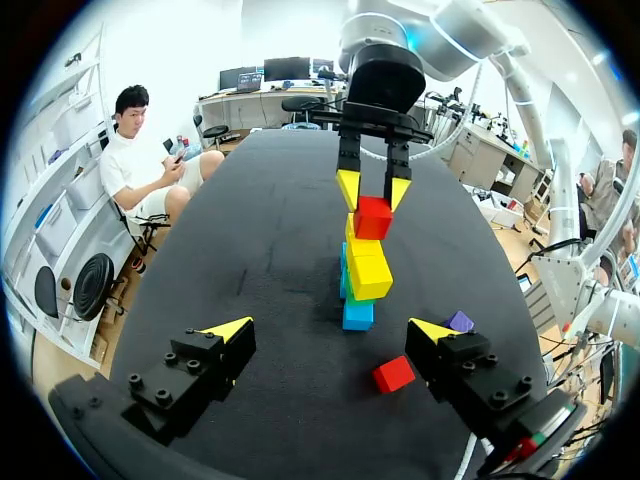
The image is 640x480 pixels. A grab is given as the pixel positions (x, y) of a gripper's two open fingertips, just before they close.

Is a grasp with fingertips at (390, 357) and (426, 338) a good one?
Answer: No

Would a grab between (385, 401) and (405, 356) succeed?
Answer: Yes

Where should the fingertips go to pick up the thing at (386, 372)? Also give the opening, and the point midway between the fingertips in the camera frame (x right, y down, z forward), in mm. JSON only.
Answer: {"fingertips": [[381, 350], [398, 401]], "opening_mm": 66, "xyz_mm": [66, 143, 190]}

